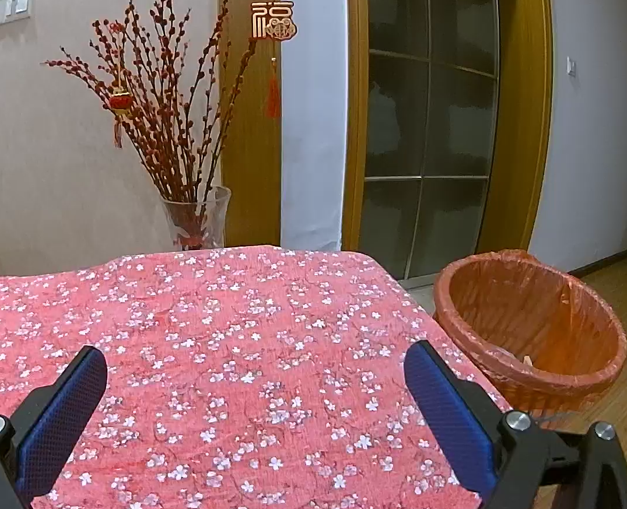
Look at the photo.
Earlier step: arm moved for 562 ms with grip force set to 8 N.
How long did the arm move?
The arm moved for 562 ms.
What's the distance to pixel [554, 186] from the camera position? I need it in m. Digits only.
1.473
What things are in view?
A floral cloth, a vase of decorative branches, a lined bin, a paneled door, hanging ornaments and two gripper fingers.
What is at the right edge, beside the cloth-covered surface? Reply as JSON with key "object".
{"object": "waste bin with an orange liner"}
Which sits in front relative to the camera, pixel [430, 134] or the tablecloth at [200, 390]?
tablecloth at [200, 390]
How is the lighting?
Fairly even indoor light
